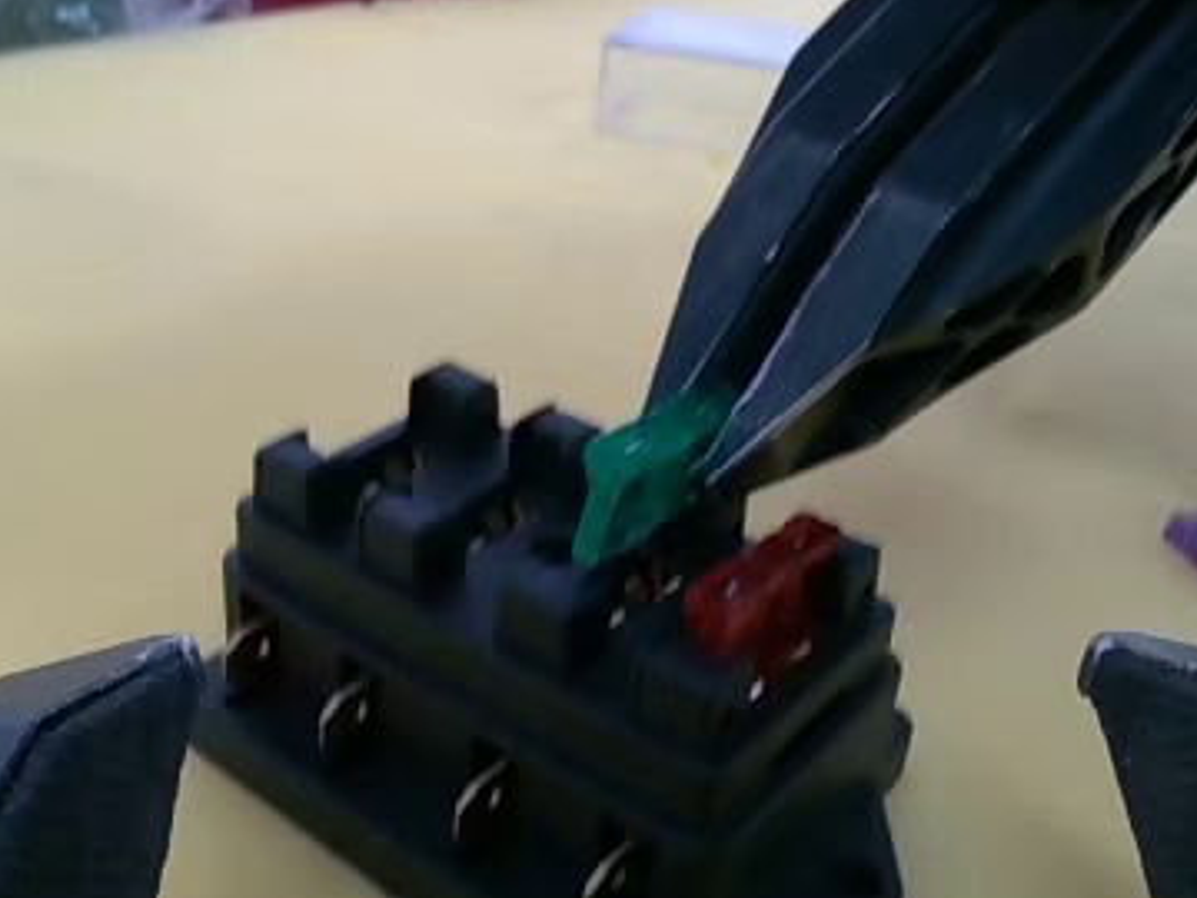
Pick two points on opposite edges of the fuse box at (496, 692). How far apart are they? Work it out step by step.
Real size ≈ 7.7 cm
Edge pixels: (223, 574), (895, 864)
Size in pixels = sqrt((895 - 223)^2 + (864 - 574)^2) = 732 px
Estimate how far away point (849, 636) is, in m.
0.125
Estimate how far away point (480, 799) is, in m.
0.127
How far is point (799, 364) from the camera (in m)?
0.114
